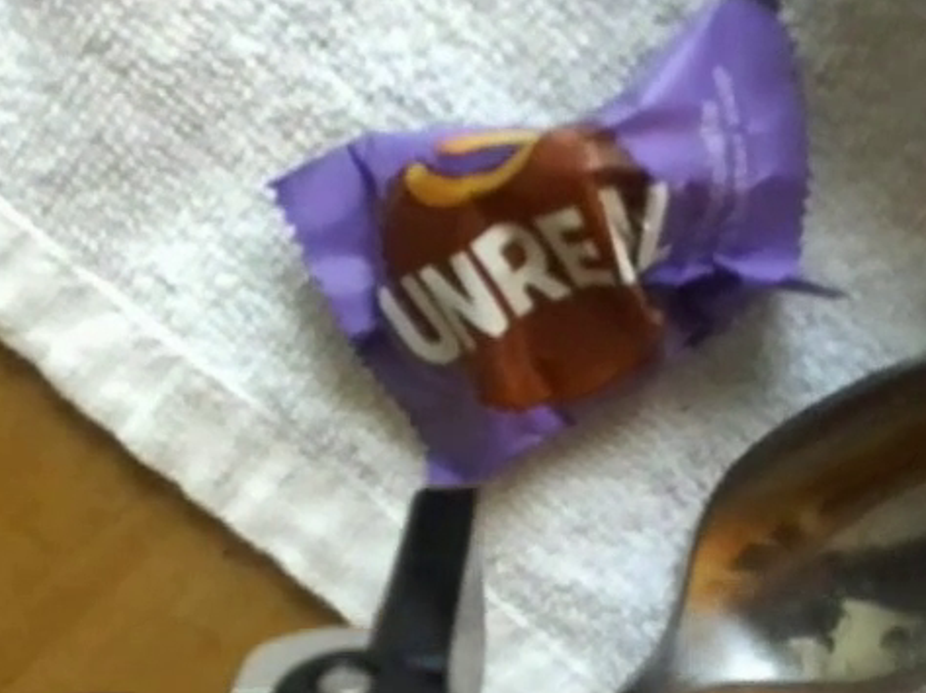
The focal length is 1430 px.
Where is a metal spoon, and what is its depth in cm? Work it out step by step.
Pixel: (911, 522)
Edge pixels: (771, 430), (917, 681)
Apparent span = √((917 - 771)² + (681 - 430)²) = 290 px
Physical span ≈ 3.7 cm
Distance from the camera = focal length × physical span / apparent span = 1430 × 3.7 / 290 = 18.2 cm
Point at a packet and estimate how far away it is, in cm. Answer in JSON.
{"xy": [561, 250], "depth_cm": 16.3}
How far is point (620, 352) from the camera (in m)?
0.172
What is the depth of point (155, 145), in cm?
18.6
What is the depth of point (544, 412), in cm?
17.6
